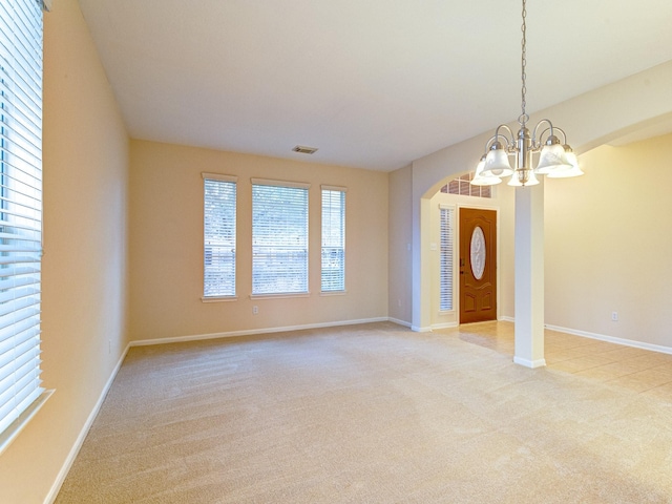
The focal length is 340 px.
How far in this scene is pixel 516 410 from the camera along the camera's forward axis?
110 inches

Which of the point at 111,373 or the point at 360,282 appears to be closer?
the point at 111,373

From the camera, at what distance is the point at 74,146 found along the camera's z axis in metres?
2.15

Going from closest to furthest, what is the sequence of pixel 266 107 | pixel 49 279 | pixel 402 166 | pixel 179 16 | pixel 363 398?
pixel 49 279, pixel 179 16, pixel 363 398, pixel 266 107, pixel 402 166

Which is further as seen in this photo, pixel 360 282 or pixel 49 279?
pixel 360 282

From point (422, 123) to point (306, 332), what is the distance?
11.8 feet

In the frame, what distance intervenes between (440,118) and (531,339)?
9.07 ft

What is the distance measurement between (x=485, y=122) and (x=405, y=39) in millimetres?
2005

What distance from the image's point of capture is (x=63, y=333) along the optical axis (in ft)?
6.43

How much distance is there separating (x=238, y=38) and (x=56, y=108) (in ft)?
4.39

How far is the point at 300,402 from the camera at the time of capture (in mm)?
2947

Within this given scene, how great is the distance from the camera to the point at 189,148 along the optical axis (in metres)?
5.08

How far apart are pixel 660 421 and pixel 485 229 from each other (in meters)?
4.23

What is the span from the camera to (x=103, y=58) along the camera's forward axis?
2.82 m

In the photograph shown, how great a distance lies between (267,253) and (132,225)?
6.36 ft

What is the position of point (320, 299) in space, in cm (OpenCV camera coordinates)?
(-27, 85, 601)

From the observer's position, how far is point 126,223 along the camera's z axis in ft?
14.6

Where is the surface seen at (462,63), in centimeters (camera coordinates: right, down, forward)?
(107, -159, 287)

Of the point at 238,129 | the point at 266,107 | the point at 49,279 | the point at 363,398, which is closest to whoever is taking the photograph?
the point at 49,279

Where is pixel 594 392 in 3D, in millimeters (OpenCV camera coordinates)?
(2397, 1298, 3145)

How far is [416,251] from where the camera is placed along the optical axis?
225 inches

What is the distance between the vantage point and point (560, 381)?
11.2ft

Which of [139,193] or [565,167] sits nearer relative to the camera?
[565,167]
